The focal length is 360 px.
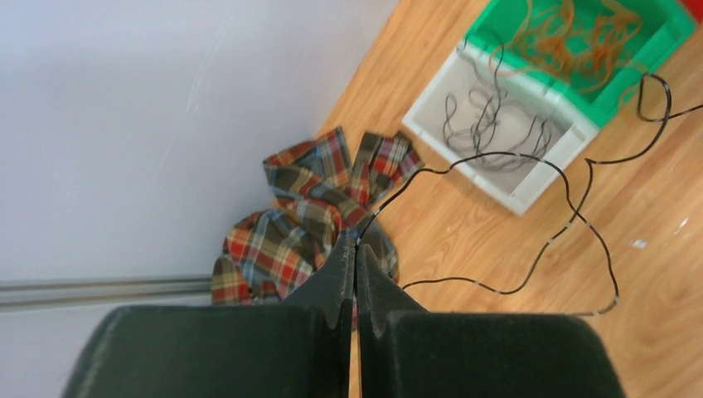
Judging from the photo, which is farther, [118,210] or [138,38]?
[118,210]

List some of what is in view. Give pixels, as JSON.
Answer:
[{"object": "thin black cable", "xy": [507, 292]}]

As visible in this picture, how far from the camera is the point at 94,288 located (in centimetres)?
54.9

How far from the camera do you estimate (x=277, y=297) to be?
578mm

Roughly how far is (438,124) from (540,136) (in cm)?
13.2

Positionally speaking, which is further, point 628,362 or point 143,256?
point 143,256

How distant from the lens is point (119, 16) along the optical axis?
379 millimetres

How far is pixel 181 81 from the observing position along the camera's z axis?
18.03 inches

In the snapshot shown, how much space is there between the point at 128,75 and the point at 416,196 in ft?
1.307

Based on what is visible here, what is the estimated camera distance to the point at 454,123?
500 mm

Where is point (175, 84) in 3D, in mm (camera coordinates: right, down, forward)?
(-234, -152, 455)

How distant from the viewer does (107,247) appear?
537 mm

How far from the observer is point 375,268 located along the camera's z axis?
0.108 m

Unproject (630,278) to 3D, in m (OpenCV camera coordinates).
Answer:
(0.284, 0.078, 0.368)

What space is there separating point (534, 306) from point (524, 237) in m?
0.081

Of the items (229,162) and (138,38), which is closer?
(138,38)

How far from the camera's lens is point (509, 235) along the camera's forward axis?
44.3 cm

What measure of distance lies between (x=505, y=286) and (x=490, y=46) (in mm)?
284
